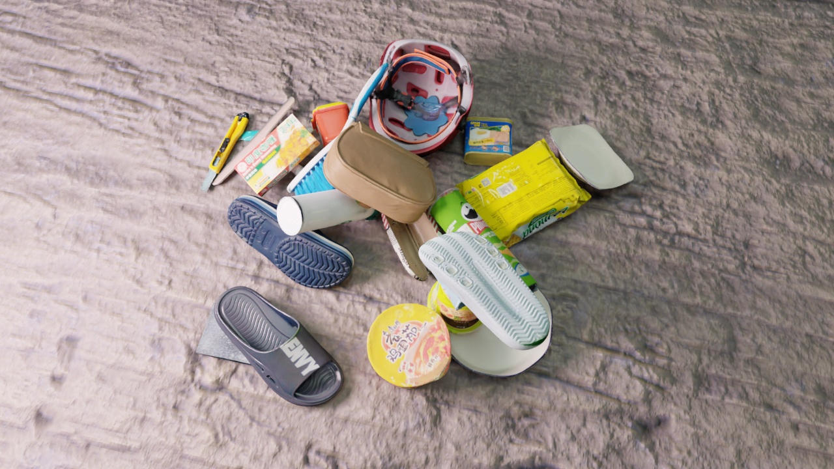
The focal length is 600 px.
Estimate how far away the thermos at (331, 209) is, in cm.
108.8
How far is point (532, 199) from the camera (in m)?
1.115
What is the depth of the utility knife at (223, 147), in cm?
121.3
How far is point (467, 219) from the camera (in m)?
1.031
